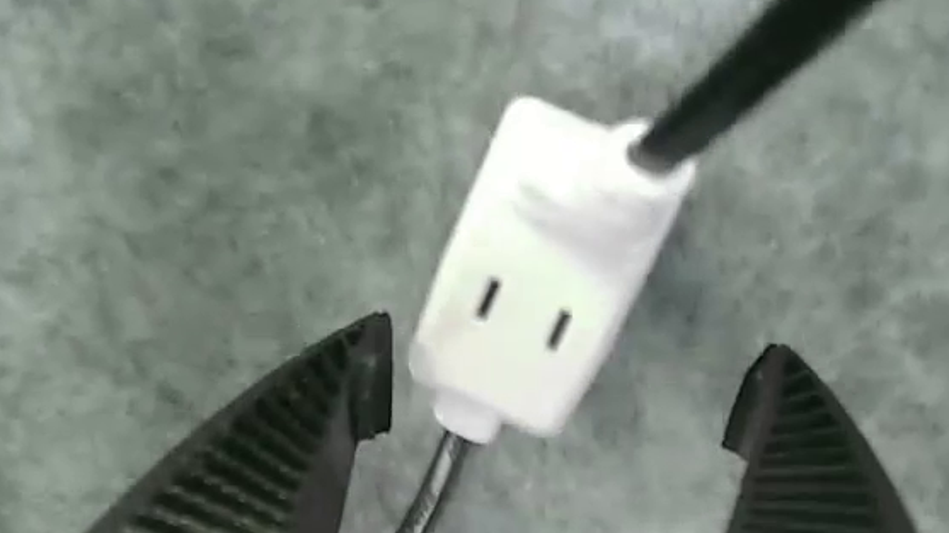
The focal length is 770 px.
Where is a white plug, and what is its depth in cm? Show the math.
Location: (563, 227)
Edges: (454, 232), (626, 315)
Span in the image = √((626 − 454)² + (315 − 232)²) = 191 px
True span ≈ 3.1 cm
Depth = focal length × true span ÷ span in the image = 770 × 3.1 ÷ 191 = 12.5 cm
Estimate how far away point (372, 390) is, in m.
0.117
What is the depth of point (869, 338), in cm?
14.2
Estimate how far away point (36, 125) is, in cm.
15.7
